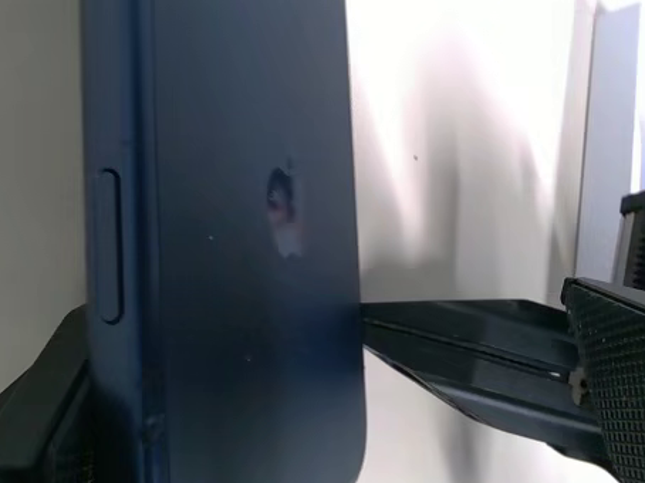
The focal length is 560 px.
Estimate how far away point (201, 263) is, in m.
0.07
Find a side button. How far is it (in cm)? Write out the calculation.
Position in the image: (107, 206)
Opposite edges: (106, 171), (109, 323)
Size in the image = √((109 - 106)² + (323 - 171)²) = 152 px
Actual size ≈ 1.7 cm
Distance = focal length × actual size / size in the image = 560 × 1.7 / 152 = 6.3 cm
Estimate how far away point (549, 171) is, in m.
0.22
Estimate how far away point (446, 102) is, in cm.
17.2
